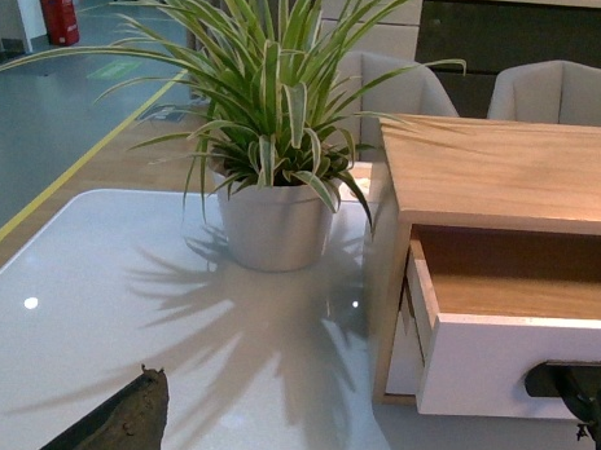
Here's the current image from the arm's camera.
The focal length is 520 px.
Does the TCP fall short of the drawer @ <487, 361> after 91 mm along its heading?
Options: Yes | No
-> Yes
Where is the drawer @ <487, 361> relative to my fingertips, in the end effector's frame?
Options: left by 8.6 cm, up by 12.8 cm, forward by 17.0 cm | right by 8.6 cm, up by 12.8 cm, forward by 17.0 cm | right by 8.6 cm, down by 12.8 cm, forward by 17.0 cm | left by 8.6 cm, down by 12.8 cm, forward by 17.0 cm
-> right by 8.6 cm, down by 12.8 cm, forward by 17.0 cm
